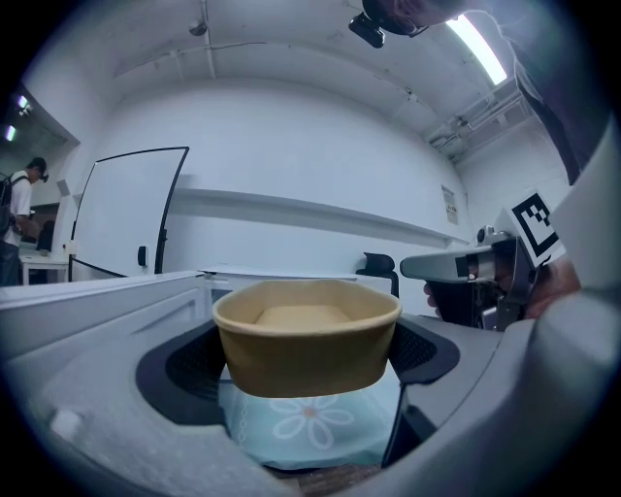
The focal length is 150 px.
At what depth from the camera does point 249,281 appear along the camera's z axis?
26.4 cm

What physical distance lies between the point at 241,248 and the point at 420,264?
107.4 cm

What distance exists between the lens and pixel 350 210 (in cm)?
112.2

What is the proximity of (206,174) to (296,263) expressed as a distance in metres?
0.95

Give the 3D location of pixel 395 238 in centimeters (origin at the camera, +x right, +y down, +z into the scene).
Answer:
(87.3, -9.0, 137.4)

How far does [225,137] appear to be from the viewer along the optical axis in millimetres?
920

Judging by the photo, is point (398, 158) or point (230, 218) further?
point (398, 158)

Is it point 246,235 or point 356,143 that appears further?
point 356,143

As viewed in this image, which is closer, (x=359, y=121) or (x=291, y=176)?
(x=291, y=176)

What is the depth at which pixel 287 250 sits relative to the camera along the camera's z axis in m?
1.10

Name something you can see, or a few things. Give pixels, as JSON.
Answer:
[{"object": "container", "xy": [307, 334]}]

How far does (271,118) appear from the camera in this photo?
103.6cm

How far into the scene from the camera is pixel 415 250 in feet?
4.72

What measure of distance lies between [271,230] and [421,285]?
5.573 ft

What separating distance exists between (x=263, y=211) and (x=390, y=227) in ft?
3.98

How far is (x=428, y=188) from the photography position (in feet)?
4.78

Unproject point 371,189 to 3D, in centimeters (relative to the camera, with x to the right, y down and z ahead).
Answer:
(54.1, -50.8, 119.4)

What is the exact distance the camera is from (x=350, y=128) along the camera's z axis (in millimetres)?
1241
